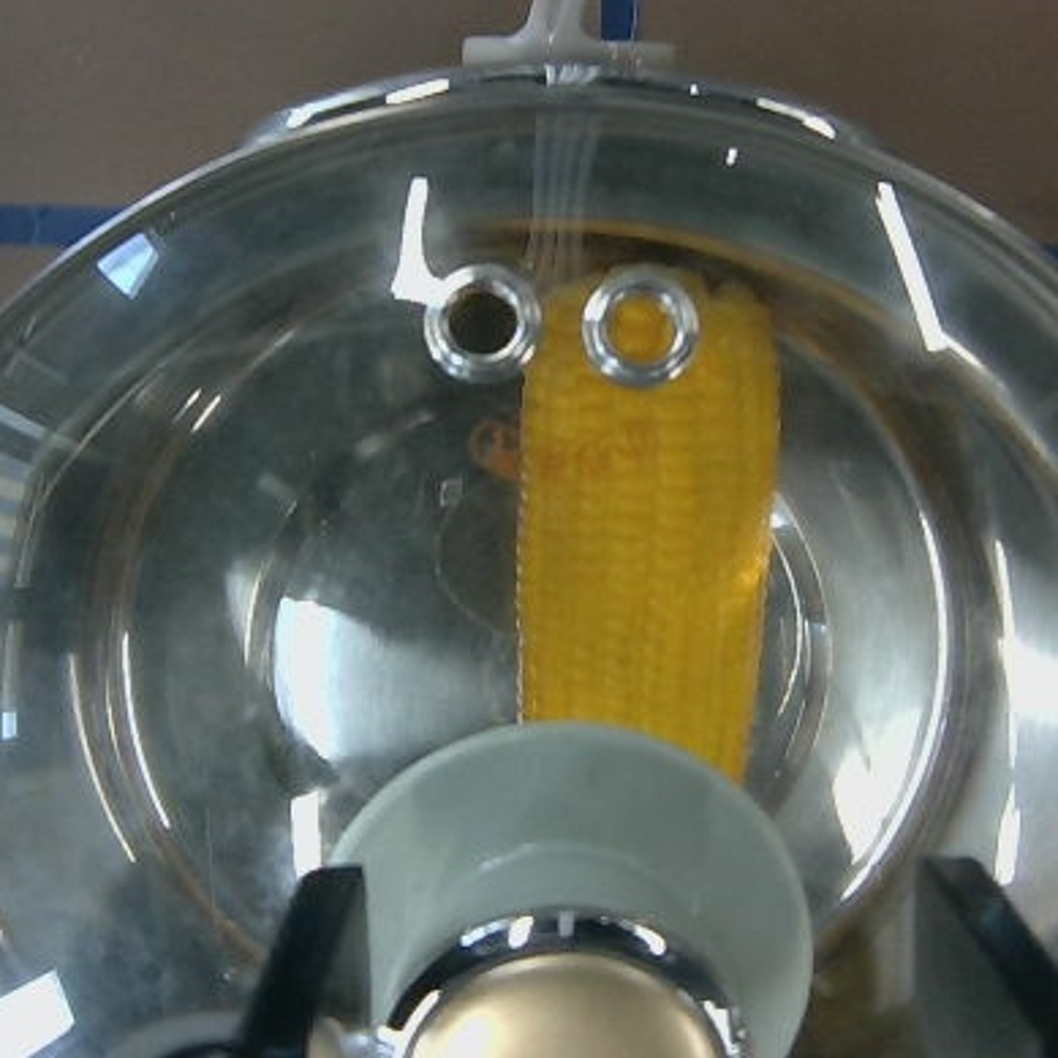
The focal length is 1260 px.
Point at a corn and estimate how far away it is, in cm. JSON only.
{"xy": [648, 490], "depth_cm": 23.4}
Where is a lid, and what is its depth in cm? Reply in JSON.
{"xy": [194, 558], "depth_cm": 25.7}
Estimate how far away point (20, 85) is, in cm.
30.7
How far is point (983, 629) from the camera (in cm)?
24.6
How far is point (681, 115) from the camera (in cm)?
19.4
